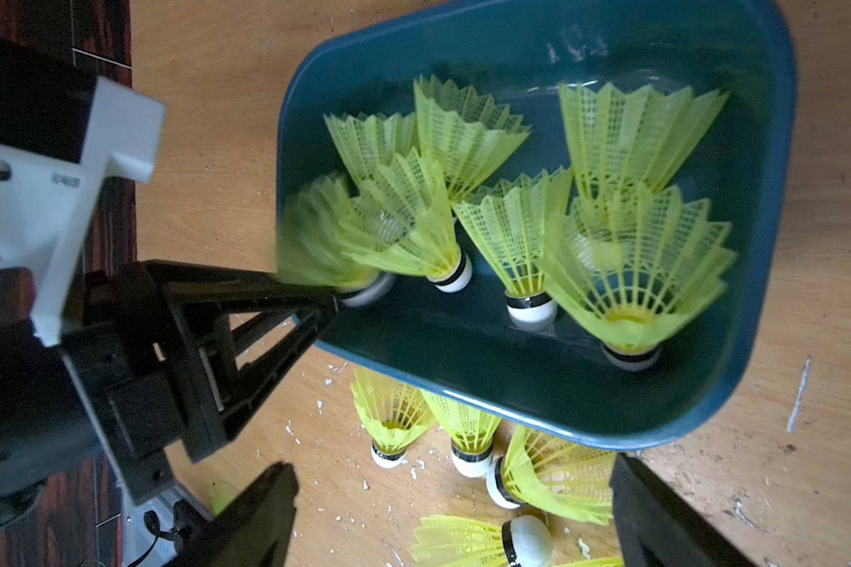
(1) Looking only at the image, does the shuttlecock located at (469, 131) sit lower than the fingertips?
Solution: No.
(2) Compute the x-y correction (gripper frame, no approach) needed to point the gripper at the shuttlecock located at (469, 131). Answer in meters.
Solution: Go 0.012 meters to the right and 0.067 meters up.
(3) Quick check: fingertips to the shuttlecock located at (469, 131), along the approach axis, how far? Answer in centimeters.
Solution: 12.2 centimeters along the approach axis.
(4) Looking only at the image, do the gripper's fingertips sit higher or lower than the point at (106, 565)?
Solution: The gripper's fingertips are higher in the image.
